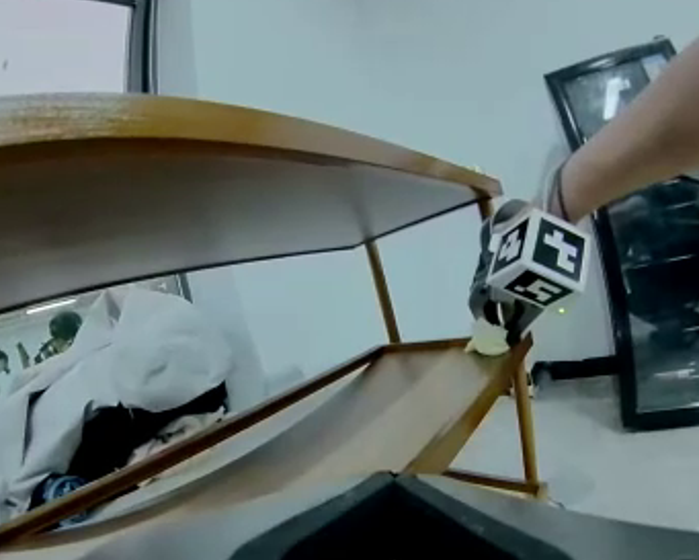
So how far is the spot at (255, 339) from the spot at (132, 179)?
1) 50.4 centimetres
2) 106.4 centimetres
1)
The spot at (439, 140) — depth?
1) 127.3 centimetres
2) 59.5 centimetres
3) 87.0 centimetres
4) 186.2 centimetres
1)
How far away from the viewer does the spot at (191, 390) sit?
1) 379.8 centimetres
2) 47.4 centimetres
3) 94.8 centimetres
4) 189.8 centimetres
2)
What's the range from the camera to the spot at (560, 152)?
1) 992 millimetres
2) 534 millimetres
1)
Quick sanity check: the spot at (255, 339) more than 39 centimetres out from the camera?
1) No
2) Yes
2)
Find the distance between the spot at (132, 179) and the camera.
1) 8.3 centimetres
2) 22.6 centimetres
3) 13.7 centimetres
3)
